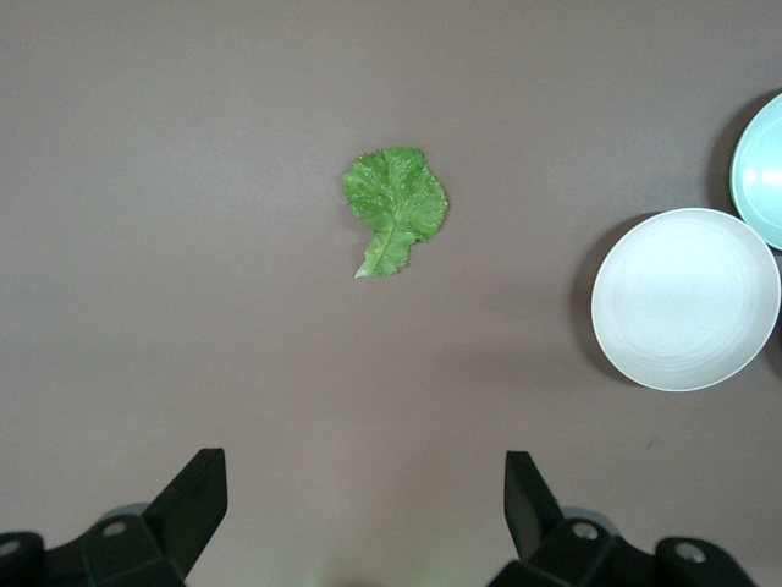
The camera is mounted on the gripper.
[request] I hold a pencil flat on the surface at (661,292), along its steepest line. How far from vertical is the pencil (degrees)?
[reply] Around 88°.
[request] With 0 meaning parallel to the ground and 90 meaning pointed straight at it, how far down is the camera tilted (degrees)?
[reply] Around 82°.
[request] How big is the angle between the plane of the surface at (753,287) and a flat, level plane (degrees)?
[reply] Around 27°.
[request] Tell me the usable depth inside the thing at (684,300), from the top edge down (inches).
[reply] Around 0.8 inches.
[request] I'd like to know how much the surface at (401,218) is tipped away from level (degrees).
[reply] Around 6°.
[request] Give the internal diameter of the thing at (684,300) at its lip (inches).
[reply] Around 8.3 inches.
